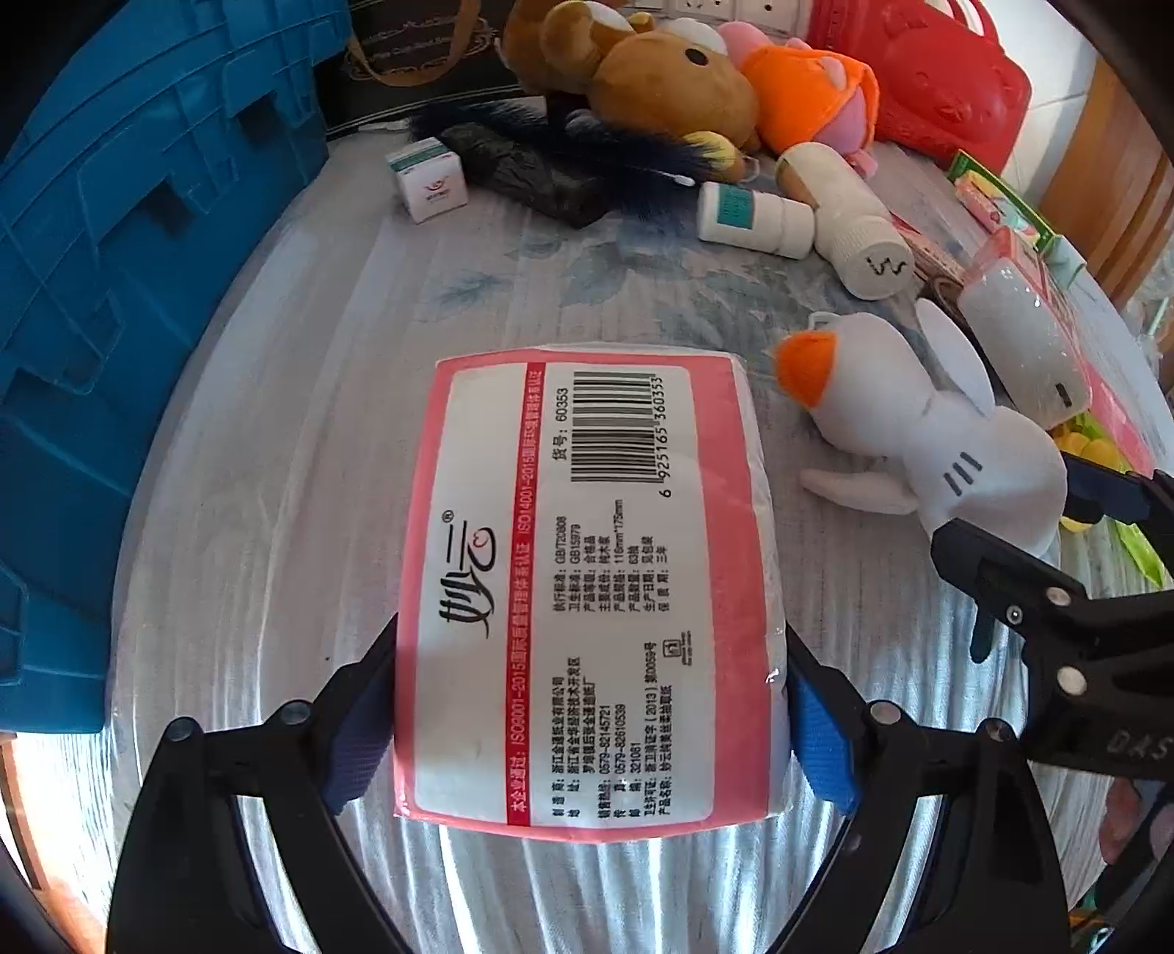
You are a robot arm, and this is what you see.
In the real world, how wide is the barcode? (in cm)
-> 1.9 cm.
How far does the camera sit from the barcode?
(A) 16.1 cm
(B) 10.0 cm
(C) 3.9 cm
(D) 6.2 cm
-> (B) 10.0 cm
